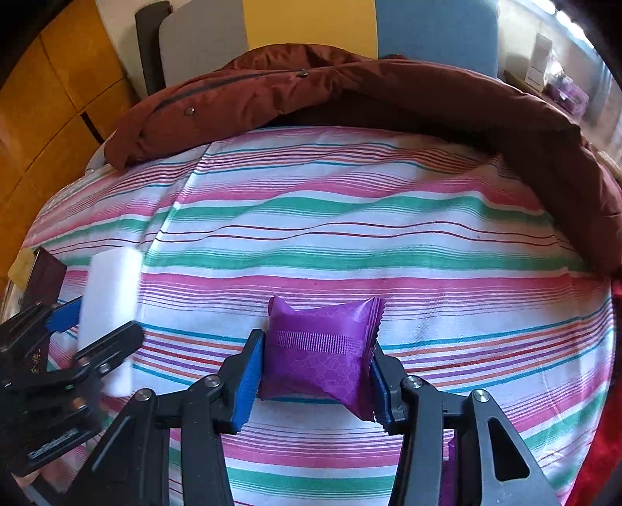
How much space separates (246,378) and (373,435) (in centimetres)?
7.2

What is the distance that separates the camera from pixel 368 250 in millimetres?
142

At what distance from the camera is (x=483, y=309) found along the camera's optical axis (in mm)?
119

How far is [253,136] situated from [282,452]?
0.868 feet

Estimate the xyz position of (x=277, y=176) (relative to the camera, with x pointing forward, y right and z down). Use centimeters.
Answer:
(18.2, -2.6, -7.8)

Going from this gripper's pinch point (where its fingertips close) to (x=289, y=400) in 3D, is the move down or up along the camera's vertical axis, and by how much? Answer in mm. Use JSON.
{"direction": "down", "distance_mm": 30}

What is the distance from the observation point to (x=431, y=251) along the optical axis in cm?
13.5

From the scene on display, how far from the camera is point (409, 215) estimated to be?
0.487ft

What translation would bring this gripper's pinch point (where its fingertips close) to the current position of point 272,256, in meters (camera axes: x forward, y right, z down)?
(0.019, -0.024, -0.047)

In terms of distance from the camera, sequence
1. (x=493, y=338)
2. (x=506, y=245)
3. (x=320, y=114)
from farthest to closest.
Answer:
1. (x=320, y=114)
2. (x=506, y=245)
3. (x=493, y=338)

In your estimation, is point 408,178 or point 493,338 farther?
point 408,178

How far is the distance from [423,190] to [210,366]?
0.607 feet

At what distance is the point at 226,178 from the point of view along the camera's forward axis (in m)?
0.188

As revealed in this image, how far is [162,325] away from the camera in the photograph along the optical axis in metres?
0.133

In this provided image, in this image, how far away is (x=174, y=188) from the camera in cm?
19.9

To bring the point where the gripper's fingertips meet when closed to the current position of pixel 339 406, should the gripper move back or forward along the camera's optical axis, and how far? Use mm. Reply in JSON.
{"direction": "back", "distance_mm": 22}

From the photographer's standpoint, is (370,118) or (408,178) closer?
(408,178)

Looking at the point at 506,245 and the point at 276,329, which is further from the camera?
the point at 506,245

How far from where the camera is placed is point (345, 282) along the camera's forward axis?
13.5cm

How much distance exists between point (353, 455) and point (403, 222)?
5.58 inches

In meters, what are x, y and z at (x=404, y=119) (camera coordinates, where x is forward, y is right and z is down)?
(0.185, 0.092, -0.149)

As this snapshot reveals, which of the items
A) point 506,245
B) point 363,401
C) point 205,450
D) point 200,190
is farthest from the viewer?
point 200,190

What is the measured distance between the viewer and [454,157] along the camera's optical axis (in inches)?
6.83

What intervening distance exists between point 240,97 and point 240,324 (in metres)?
0.212

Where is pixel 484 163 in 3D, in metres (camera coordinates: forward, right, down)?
(0.161, 0.162, -0.101)

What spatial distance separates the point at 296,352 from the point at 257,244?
0.272ft

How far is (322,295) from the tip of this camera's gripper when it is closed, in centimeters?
2.5
